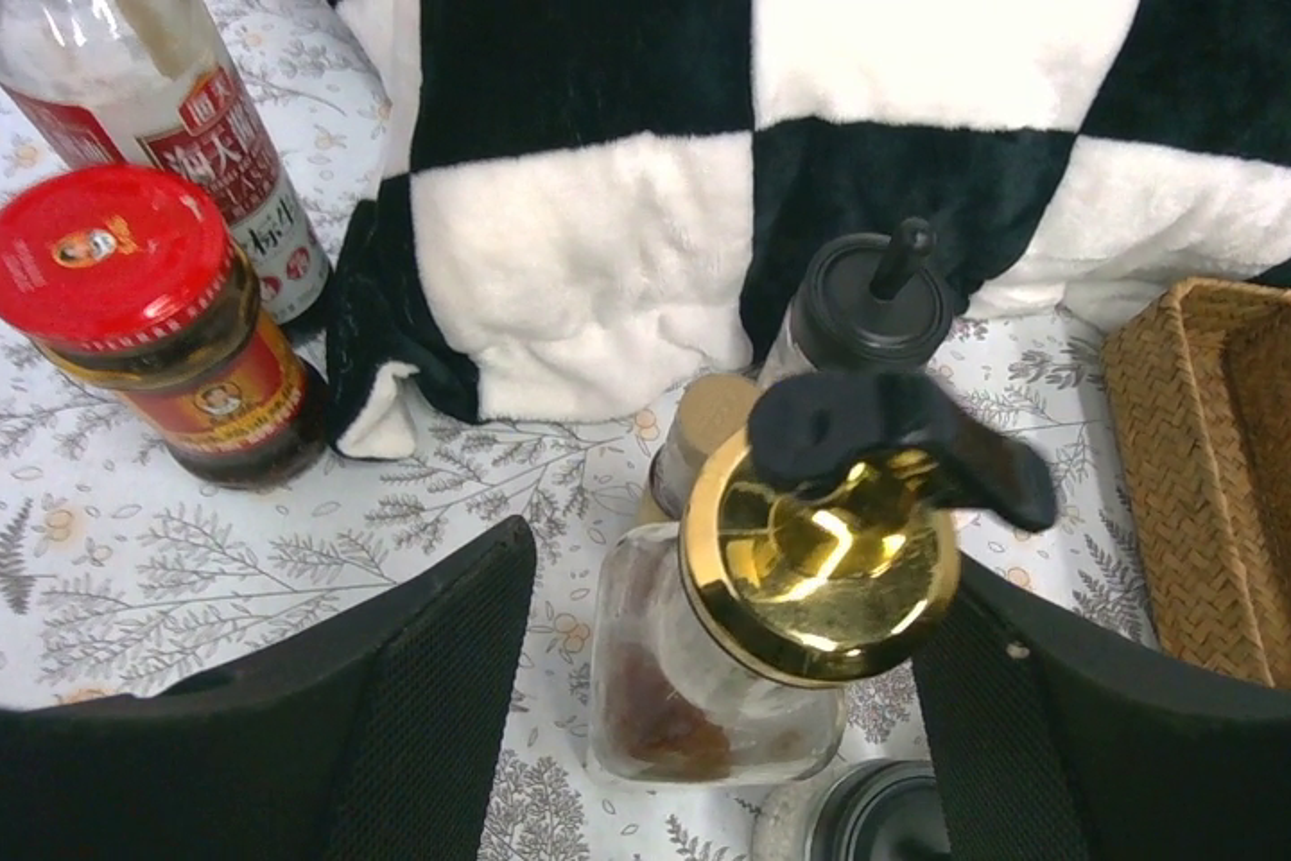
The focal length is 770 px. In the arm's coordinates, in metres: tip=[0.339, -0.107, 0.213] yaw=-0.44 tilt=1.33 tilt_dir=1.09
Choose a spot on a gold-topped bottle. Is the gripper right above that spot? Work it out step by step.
Gold-topped bottle: at (770, 600)
Where the gripper would land: (640, 691)
Error right in the picture: about -0.001 m
Error up in the picture: about -0.025 m, ignoring height (the point only appears above the landing spot because of the viewpoint)
Picture right, in the arm's axes = (cos(yaw), sin(yaw)) = (cos(-0.44), sin(-0.44)) = (0.905, -0.426)
Picture up, in the arm's axes = (-sin(yaw), cos(yaw)) = (0.426, 0.905)
Move = error right * picture right + error up * picture up = -0.001 * (0.905, -0.426) + (-0.025) * (0.426, 0.905) = (-0.012, -0.022) m
Target = tip + move = (0.339, -0.107) + (-0.012, -0.022) = (0.327, -0.129) m
Distance to move = sqrt((-0.012)^2 + (-0.022)^2) = 0.025 m
Lined up (within 0.02 m)? 0.025 >= 0.02, so no
